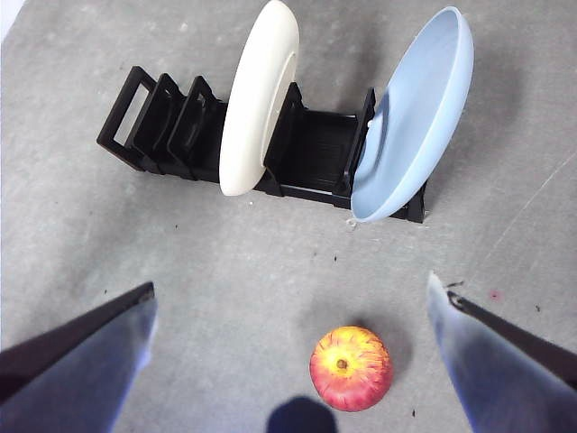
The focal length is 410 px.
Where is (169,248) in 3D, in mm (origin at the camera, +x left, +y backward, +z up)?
(160, -513, -42)

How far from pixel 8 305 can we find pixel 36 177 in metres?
0.20

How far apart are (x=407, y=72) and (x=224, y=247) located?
28.3 centimetres

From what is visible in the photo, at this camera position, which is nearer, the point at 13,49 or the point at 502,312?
the point at 502,312

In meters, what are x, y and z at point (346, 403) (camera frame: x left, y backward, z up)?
(-0.042, -0.337, -0.156)

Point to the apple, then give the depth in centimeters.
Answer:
[351,368], 34.5 centimeters

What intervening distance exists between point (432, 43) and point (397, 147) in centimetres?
10.2

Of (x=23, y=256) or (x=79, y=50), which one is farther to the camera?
(x=79, y=50)

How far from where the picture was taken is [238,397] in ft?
1.39

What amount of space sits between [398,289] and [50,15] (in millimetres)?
818

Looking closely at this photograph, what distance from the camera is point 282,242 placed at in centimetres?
47.1

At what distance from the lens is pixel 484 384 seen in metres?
0.10

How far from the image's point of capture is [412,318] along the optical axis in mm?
401

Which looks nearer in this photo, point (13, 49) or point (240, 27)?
point (240, 27)

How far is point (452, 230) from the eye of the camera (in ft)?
1.37

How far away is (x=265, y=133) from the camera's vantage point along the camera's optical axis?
14.80 inches

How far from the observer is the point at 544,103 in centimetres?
43.6

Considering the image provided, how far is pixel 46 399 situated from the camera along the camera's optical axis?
79mm
